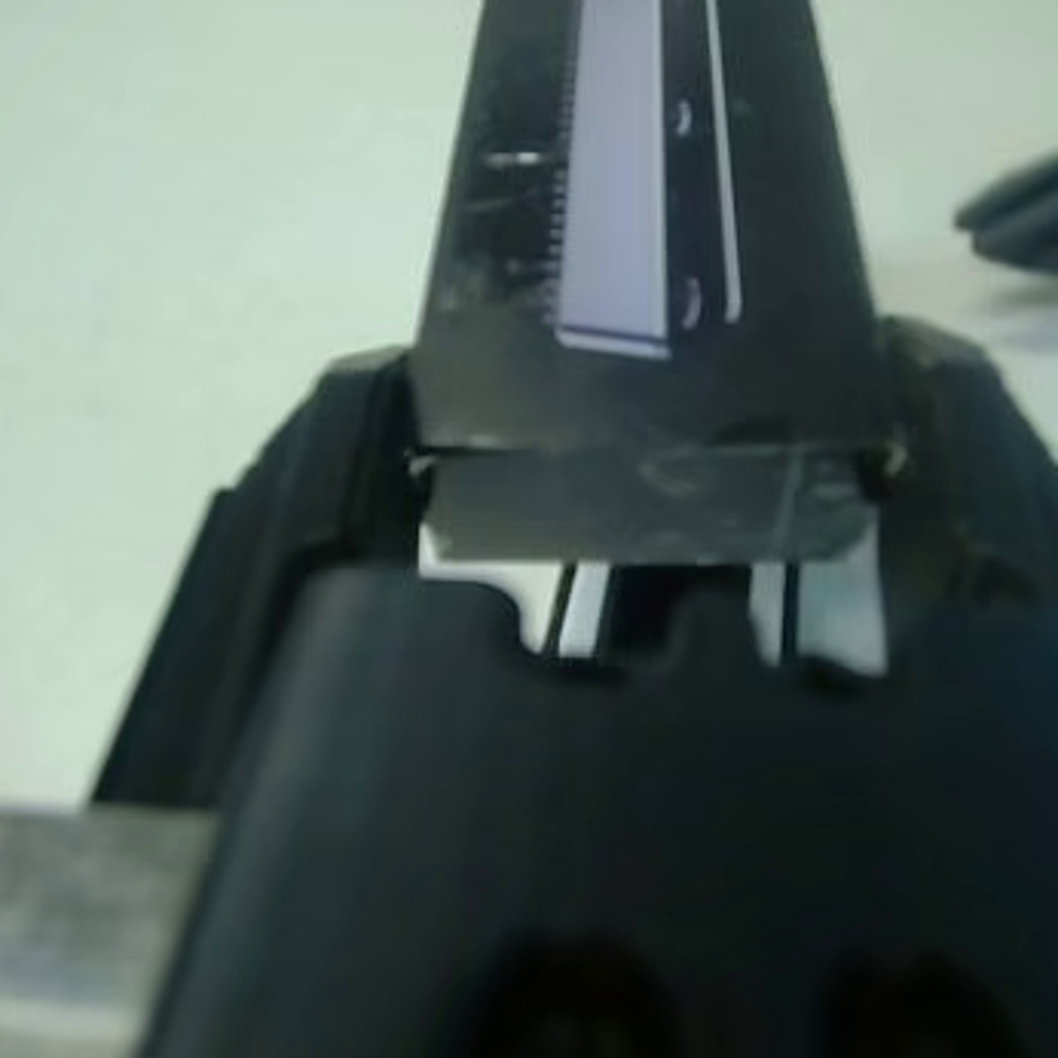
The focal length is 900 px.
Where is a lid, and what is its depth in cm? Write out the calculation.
Position in the image: (643, 194)
Opposite edges: (447, 194), (848, 194)
Size in pixels = 848 - 447 = 401 px
Physical size ≈ 5.1 cm
Distance from the camera = focal length · physical size / size in pixels = 900 · 5.1 / 401 = 11.4 cm
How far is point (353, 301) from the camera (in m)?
0.280
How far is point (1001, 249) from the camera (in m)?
0.237
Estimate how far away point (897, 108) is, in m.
0.356
